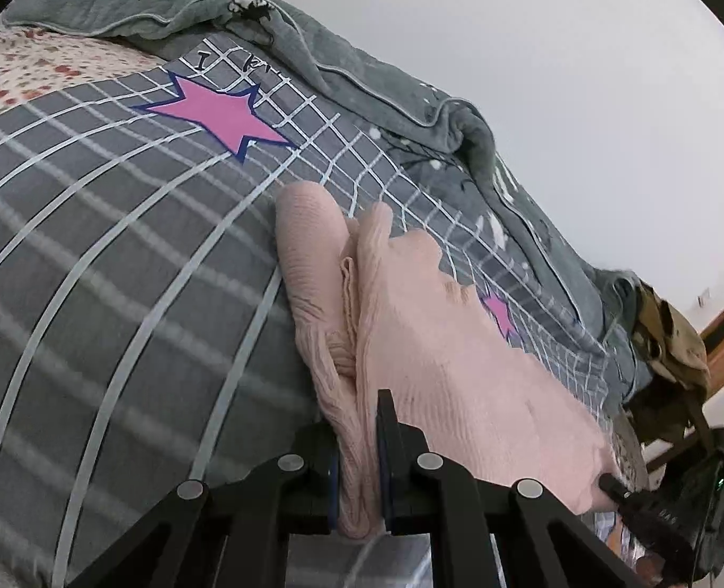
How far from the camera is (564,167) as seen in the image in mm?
793

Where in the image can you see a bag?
(675,351)

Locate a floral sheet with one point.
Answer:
(7, 70)

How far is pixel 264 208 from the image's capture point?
0.713 feet

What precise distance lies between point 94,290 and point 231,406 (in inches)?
3.02

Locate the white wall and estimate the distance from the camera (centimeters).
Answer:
(574,81), 64.7 centimeters

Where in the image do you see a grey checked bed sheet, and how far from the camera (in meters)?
(97, 277), 0.104 meters

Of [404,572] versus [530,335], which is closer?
[404,572]

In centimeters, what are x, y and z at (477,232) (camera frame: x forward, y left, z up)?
(50.9, -18.9, 10.3)

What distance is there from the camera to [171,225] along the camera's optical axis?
0.146 m

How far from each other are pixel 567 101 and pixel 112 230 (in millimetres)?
1060

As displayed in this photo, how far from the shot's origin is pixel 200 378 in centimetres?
11.6

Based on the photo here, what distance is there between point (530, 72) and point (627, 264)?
2.502ft

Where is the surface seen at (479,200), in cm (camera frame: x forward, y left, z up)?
(52.4, -20.3, 16.4)

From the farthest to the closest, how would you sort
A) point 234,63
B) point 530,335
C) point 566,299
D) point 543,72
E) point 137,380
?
point 543,72
point 566,299
point 530,335
point 234,63
point 137,380

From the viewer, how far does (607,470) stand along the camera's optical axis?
0.224 meters

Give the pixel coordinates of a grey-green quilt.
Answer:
[277,38]

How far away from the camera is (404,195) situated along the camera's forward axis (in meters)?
0.470

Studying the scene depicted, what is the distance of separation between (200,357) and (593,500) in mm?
354

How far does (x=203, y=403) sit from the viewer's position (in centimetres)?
11.1

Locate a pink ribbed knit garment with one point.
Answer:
(442,340)

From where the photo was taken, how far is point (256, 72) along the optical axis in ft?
1.073
